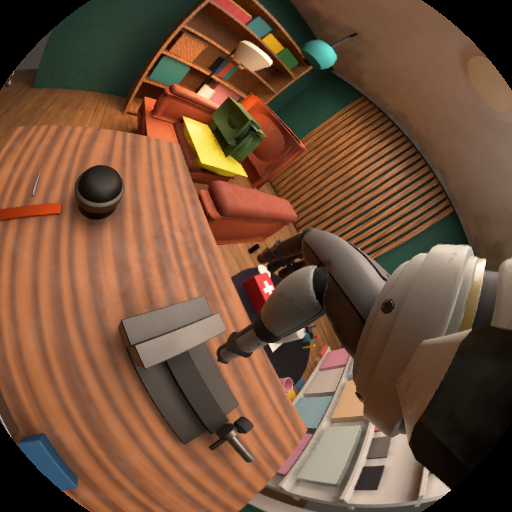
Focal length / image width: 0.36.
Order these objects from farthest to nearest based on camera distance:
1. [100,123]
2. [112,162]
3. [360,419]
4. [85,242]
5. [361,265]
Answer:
[100,123] → [360,419] → [112,162] → [85,242] → [361,265]

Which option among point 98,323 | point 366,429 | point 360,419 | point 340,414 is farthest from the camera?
point 340,414

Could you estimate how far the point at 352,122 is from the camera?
239.7 centimetres

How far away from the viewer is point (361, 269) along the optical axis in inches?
2.42

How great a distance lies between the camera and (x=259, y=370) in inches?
16.85

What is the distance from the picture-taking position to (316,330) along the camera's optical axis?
2290 millimetres

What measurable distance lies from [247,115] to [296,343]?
1.691 m

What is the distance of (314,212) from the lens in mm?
3072

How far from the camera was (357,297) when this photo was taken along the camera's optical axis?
0.177ft

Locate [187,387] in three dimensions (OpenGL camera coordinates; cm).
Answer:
(-12.2, -23.4, -25.3)

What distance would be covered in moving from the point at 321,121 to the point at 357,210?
192.0 cm

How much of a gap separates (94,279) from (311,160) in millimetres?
3499

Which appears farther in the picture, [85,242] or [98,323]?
[85,242]

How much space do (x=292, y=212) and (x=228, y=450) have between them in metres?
1.206

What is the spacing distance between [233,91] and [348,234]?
3026 millimetres

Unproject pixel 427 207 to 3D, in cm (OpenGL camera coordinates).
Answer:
(263.7, 74.6, -188.0)

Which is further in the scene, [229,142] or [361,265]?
[229,142]

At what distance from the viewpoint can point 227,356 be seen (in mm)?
109

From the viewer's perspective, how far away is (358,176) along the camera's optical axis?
98.79 inches

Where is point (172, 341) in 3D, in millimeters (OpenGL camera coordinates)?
(-117, -120, -221)

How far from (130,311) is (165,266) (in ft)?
0.445

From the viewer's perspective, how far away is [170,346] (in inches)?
8.45

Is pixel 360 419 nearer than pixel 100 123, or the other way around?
pixel 360 419
